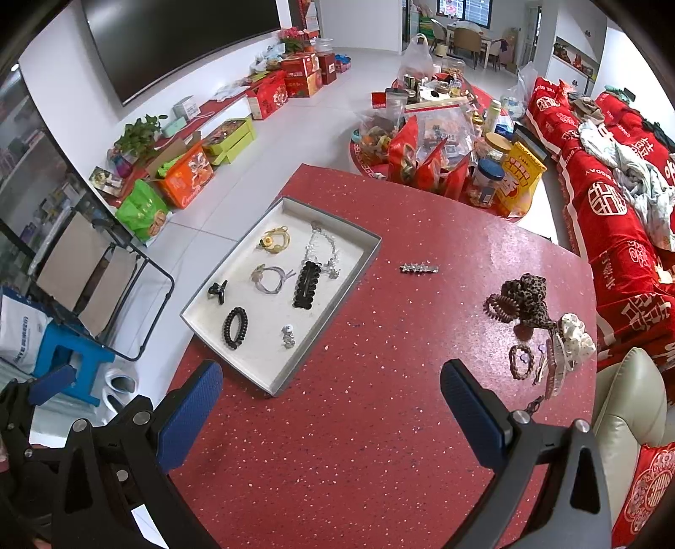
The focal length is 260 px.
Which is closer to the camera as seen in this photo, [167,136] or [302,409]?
[302,409]

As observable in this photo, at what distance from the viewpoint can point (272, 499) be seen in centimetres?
26.9

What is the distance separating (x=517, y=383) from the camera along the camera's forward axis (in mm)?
312

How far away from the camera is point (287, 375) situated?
32.3 cm

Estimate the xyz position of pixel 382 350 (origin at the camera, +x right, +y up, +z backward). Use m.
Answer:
(0.074, -0.090, -0.361)

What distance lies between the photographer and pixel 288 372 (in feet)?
1.159

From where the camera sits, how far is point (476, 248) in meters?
0.428

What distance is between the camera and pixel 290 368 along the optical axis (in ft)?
1.167

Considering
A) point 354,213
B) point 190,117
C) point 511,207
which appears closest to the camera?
point 354,213

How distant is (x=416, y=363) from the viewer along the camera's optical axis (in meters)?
0.348

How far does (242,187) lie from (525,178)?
139.4 centimetres

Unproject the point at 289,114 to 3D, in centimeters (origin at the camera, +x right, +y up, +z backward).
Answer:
(-34.5, 145.3, -179.7)

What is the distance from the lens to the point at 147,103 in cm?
106.5

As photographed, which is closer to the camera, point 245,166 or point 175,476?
point 175,476

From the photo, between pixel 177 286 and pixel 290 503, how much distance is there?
1128mm

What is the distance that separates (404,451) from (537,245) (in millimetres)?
481

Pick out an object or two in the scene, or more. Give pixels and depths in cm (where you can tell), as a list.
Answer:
- small silver star barrette (419, 268): 40.9 cm
- shallow grey tray (333, 303): 39.5 cm
- red speckled table (379, 422): 31.5 cm
- long black beaded clip (307, 285): 40.4 cm
- black spiral hair tie (234, 327)

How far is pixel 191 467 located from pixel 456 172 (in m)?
0.853
